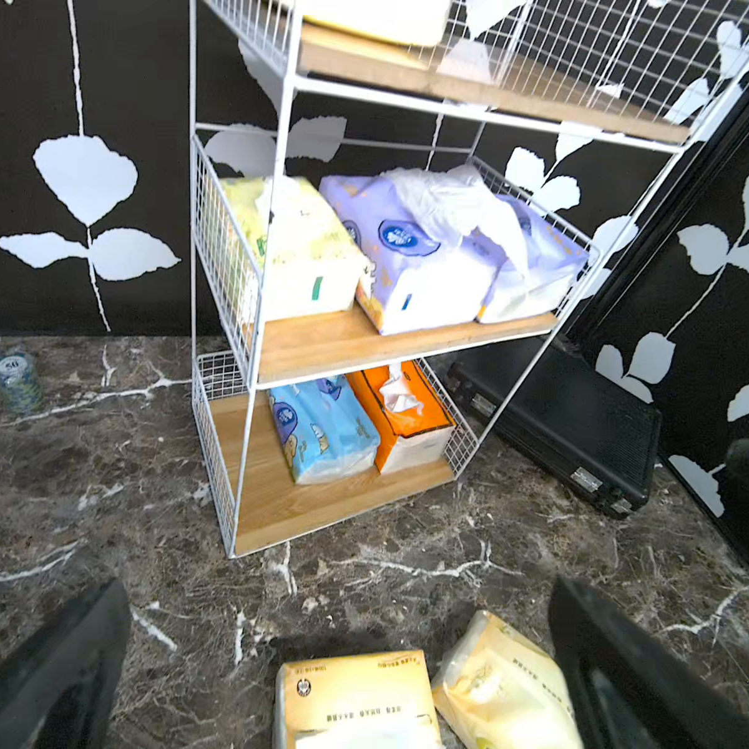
- forward gripper travel left to the orange box @ x=413, y=432: 13.5 inches.
- wrist cam up-down from the gripper's centerline to the pale yellow tissue pack @ x=354, y=700: 10.9 inches down.
- remaining gripper advance to the pale yellow tissue pack @ x=354, y=700: 4.6 inches.
